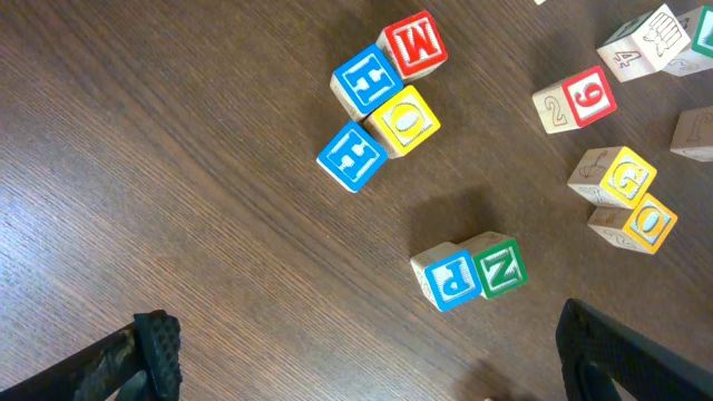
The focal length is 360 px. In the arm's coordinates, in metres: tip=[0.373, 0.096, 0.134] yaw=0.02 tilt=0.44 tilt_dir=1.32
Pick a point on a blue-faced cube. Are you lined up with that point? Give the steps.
Blue-faced cube: at (352, 157)
Spot straight below the gripper: (327, 246)
Error right in the picture ≈ 0.012 m
Error up in the picture ≈ 0.055 m
Picture right, in the arm's axes = (cos(yaw), sin(yaw)) = (cos(0.02), sin(0.02)) = (1.000, 0.020)
Picture up, in the arm's axes = (-sin(yaw), cos(yaw)) = (-0.020, 1.000)
Move = error right × picture right + error up × picture up = 0.012 × (1.000, 0.020) + 0.055 × (-0.020, 1.000) = (0.011, 0.055) m
Target = tip + move = (0.373, 0.096) + (0.011, 0.055) = (0.384, 0.151) m
Length of the move = √(0.011² + 0.055²) = 0.056 m
Lined up (within 0.02 m)? 0.056 ≥ 0.02, so no
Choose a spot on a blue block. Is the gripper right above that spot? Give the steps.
Blue block: at (451, 274)
Spot straight below the gripper: (327, 246)
Error right in the picture ≈ 0.073 m
Error up in the picture ≈ -0.013 m
Picture right, in the arm's axes = (cos(yaw), sin(yaw)) = (cos(0.02), sin(0.02)) = (1.000, 0.020)
Picture up, in the arm's axes = (-sin(yaw), cos(yaw)) = (-0.020, 1.000)
Move = error right × picture right + error up × picture up = 0.073 × (1.000, 0.020) + (-0.013) × (-0.020, 1.000) = (0.073, -0.012) m
Target = tip + move = (0.373, 0.096) + (0.073, -0.012) = (0.446, 0.084) m
Length of the move = √(0.073² + (-0.012)²) = 0.074 m
Lined up (within 0.02 m)? 0.074 ≥ 0.02, so no
